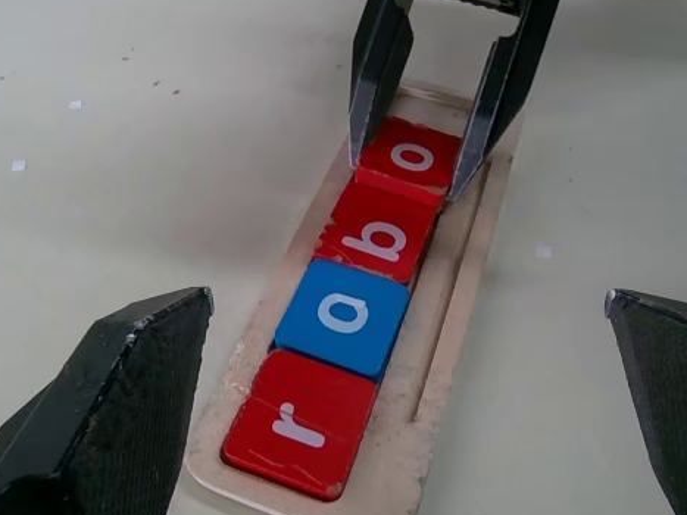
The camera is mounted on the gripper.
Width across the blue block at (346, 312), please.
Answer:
About 1.3 inches across.
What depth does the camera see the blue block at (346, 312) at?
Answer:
Its depth is about 6.6 inches.
